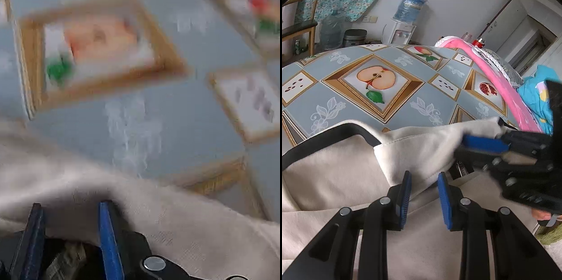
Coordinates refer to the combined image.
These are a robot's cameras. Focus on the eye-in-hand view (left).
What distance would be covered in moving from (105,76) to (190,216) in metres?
0.127

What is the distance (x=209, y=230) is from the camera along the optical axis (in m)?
0.123

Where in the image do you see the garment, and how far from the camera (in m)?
[200,232], 0.122 m

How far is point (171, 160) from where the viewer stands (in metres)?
0.172

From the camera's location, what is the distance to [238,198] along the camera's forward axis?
0.161 meters

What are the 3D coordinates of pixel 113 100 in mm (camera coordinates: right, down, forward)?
(-19, -28, 194)

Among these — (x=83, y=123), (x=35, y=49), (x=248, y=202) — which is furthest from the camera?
(x=35, y=49)

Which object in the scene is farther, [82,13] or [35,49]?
[82,13]

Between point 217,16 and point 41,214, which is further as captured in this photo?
point 217,16

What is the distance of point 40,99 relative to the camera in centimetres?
19.1

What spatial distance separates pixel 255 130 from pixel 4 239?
173 millimetres

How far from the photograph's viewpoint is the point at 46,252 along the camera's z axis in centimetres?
12.8

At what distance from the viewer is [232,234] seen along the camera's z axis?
0.124 meters

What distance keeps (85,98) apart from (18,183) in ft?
0.277

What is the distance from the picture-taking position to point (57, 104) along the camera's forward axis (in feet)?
0.622

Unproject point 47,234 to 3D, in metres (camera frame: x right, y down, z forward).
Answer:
(-0.044, 0.047, 0.126)

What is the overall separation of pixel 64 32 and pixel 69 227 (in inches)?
7.17

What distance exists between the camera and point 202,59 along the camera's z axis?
0.224 m
